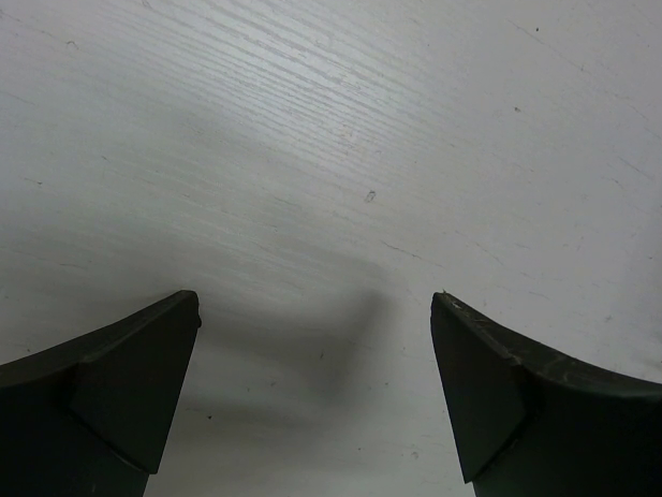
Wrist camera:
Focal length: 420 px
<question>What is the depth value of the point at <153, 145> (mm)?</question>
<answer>About 136 mm</answer>
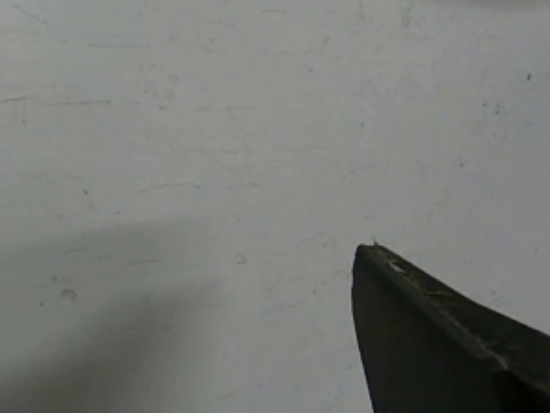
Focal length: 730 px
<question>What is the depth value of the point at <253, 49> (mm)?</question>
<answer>About 193 mm</answer>
